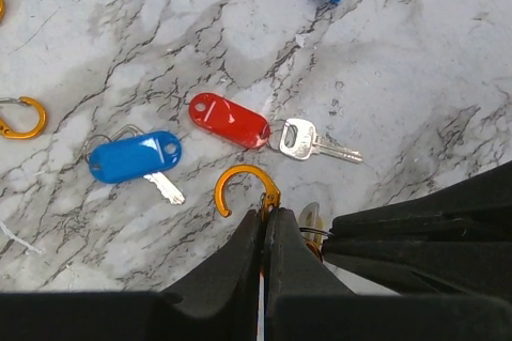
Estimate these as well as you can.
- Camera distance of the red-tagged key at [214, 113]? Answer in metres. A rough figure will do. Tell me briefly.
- The red-tagged key at [214, 113] is at a depth of 0.24 m.
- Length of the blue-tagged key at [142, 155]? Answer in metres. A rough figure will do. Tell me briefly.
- At its longest, the blue-tagged key at [142, 155] measures roughly 0.05 m.
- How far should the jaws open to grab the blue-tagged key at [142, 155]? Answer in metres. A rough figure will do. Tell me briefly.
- The span of the blue-tagged key at [142, 155] from edge to edge is 0.02 m.
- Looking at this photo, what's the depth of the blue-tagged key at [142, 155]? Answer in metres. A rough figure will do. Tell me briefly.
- The distance from the camera to the blue-tagged key at [142, 155] is 0.23 m.
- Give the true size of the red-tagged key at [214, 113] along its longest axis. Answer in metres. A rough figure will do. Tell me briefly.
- The maximum extent of the red-tagged key at [214, 113] is roughly 0.05 m.
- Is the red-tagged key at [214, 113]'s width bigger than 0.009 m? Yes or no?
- yes
